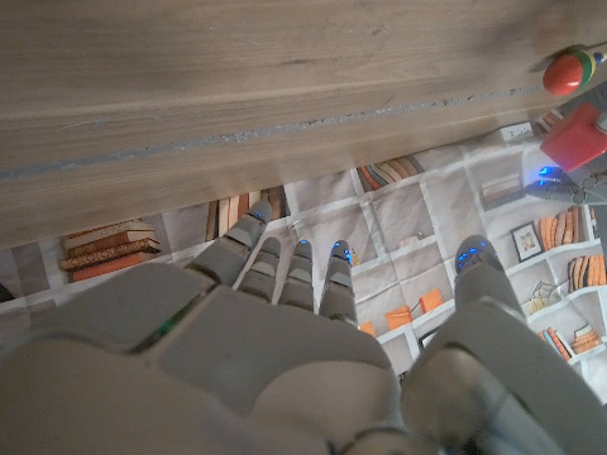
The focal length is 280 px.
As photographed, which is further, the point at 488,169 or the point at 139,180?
the point at 488,169

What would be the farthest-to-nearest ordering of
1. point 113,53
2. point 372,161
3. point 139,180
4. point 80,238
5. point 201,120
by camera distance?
point 372,161 > point 80,238 > point 139,180 > point 201,120 > point 113,53

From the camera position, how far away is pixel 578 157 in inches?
10.26

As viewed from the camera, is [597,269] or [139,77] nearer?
[139,77]

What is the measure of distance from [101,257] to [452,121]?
71.3 centimetres

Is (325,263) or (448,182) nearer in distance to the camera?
(325,263)

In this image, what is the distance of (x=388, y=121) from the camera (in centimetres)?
46.4

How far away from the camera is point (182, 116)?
0.963 ft

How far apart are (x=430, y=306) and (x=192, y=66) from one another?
0.657m

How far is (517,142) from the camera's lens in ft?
2.554

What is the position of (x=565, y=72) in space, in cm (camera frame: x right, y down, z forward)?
(39.4, -21.5, 38.7)

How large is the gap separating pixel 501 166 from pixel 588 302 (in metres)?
0.478

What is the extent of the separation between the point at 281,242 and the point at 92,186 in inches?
12.89

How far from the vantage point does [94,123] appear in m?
0.268

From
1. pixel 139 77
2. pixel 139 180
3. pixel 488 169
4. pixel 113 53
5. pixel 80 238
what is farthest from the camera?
pixel 488 169

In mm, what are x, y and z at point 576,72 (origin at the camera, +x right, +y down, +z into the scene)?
(405, -213, 382)

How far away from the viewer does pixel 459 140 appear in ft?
2.435

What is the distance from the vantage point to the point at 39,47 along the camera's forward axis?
19.0cm

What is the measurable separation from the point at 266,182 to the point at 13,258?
0.426 meters

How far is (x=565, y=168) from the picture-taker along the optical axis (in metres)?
0.272

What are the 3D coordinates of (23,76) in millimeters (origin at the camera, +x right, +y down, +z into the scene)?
(-176, -88, 206)

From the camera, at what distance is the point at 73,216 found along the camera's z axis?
0.458 metres

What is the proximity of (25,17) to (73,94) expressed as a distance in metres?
0.063
